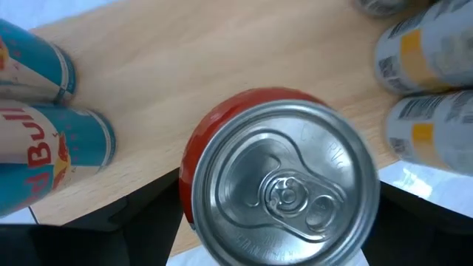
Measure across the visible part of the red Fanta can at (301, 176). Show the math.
True span ≈ 6.2 cm
Edge pixels: (179, 176), (377, 176)
Span in the image = 377 − 179 = 198 px
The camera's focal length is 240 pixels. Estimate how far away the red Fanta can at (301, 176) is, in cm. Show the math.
Distance from the camera = focal length × true span ÷ span in the image = 240 × 6.2 ÷ 198 = 7.5 cm
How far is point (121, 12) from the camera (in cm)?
17.0
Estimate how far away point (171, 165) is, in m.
0.18
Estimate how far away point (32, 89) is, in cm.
13.2
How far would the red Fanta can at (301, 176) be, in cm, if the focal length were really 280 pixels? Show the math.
Distance from the camera = focal length × true span ÷ span in the image = 280 × 6.2 ÷ 198 = 8.8 cm
